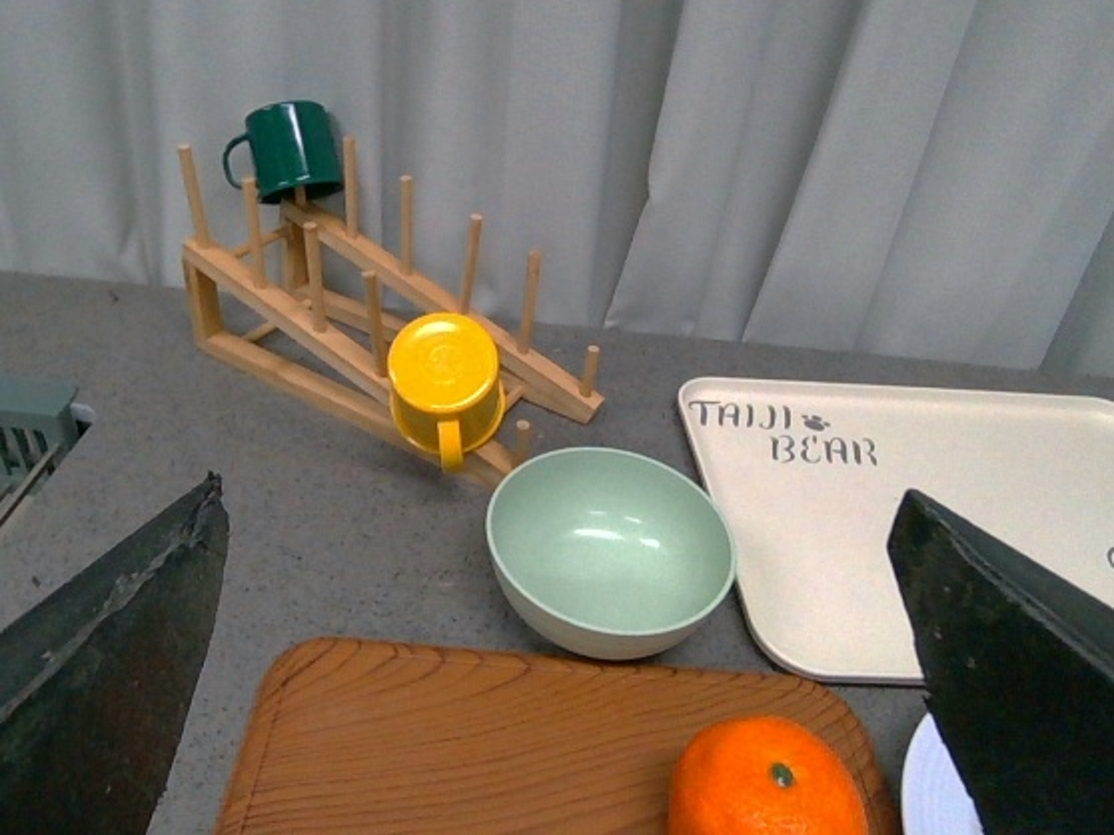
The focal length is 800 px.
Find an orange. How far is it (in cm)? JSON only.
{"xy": [755, 774], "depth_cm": 30.4}
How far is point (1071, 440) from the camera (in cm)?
63.6
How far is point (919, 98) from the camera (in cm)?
59.0
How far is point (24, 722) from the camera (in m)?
0.063
